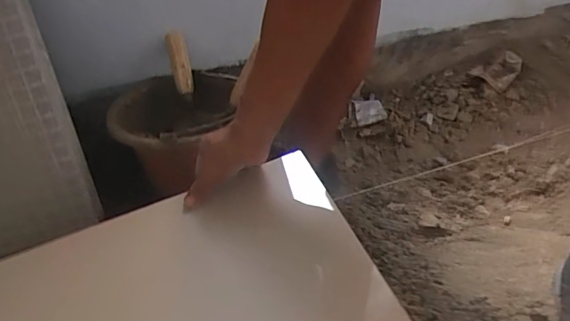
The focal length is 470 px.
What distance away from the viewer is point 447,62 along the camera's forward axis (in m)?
1.12

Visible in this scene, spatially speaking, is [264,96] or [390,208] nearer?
[264,96]

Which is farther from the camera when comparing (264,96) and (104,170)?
(104,170)

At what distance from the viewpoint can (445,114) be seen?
102.9 centimetres

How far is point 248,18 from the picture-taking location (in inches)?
39.66

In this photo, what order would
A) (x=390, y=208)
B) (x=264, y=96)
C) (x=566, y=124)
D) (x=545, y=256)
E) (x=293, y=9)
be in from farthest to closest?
(x=566, y=124) > (x=390, y=208) > (x=545, y=256) > (x=264, y=96) > (x=293, y=9)

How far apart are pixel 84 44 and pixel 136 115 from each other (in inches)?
5.67

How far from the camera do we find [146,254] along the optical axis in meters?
0.65

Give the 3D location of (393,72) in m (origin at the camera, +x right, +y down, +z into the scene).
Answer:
(0.253, -0.204, 1.083)

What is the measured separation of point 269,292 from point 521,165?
1.720ft

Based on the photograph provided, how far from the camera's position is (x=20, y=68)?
70.5 cm

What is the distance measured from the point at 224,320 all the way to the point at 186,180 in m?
0.29

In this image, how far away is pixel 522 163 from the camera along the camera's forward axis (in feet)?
2.82

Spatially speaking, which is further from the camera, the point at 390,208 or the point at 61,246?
the point at 390,208

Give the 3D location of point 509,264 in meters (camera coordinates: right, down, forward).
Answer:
(0.327, 0.151, 0.675)

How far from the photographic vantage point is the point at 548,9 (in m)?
1.14

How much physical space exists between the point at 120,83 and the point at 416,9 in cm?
65.3

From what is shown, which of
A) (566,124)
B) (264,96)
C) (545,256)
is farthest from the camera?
(566,124)

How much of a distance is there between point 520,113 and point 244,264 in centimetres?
70.9

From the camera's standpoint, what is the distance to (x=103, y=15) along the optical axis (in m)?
0.80

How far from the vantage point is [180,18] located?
917 mm

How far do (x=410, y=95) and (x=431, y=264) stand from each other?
51.8 cm

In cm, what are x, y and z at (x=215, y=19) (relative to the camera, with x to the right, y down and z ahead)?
(-14.3, -29.3, 96.7)
